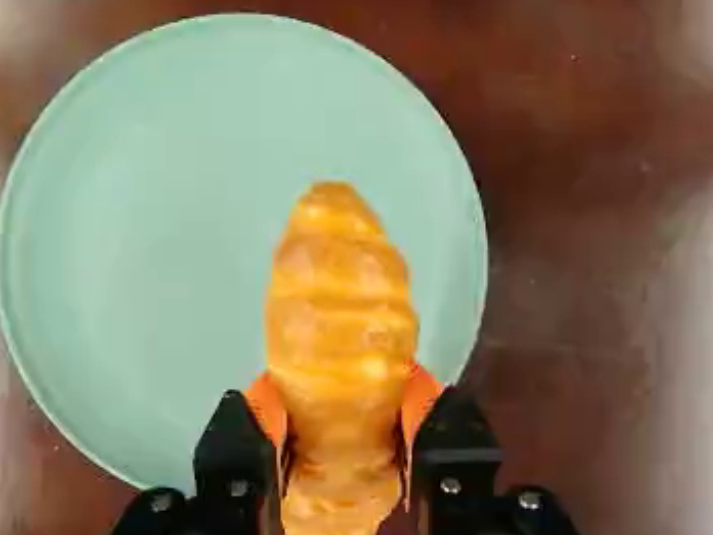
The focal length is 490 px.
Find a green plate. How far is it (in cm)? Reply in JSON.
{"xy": [154, 183], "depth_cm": 26.5}
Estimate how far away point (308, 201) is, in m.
0.163
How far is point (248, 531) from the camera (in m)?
0.116
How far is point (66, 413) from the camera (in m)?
0.261
